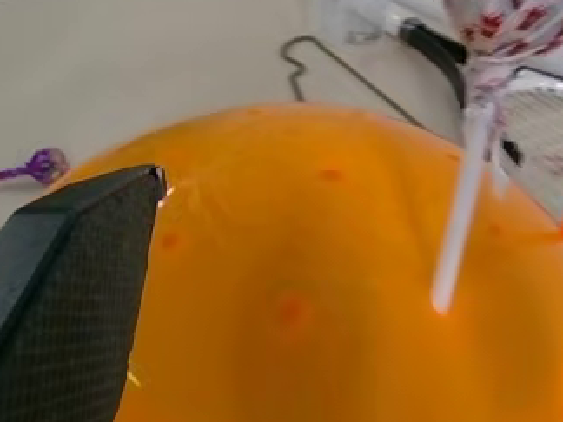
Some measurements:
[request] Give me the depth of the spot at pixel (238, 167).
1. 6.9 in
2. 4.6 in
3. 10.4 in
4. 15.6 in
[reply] 1.
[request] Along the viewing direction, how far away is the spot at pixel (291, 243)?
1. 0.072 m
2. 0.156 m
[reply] 2.
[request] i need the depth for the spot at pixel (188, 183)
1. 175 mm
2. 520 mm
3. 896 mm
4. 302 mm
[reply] 1.
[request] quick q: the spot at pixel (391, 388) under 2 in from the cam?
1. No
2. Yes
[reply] 1.
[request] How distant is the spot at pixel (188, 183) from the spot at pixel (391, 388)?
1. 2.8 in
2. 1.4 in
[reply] 1.
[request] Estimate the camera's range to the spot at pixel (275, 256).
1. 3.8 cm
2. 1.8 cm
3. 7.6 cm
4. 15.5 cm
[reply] 4.
